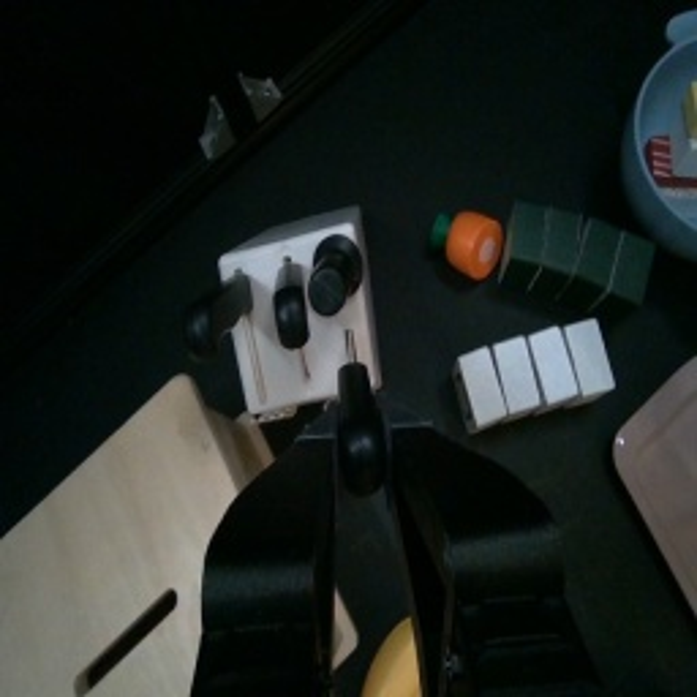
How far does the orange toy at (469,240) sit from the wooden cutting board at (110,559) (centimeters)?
approximately 28.8 cm

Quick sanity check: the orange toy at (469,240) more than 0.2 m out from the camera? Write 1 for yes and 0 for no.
1

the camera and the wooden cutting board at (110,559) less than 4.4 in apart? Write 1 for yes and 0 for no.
0

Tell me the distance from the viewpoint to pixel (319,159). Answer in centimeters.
approximately 40.4 cm

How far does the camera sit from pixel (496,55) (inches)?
approximately 15.6 in

